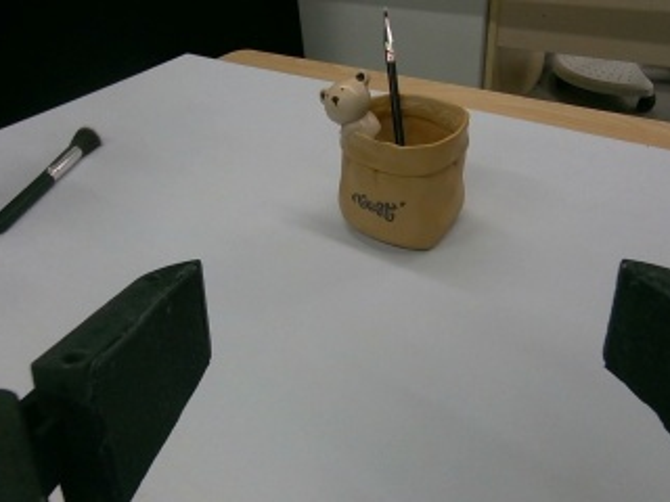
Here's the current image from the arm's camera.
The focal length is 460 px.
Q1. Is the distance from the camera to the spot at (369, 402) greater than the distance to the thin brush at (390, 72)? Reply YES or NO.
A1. NO

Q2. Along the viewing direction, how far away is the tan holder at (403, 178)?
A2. roughly 0.260 meters

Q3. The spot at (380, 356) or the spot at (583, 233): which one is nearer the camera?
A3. the spot at (380, 356)

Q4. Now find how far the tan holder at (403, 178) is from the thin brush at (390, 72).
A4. roughly 0.083 meters

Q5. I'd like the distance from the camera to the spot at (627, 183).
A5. roughly 0.321 meters

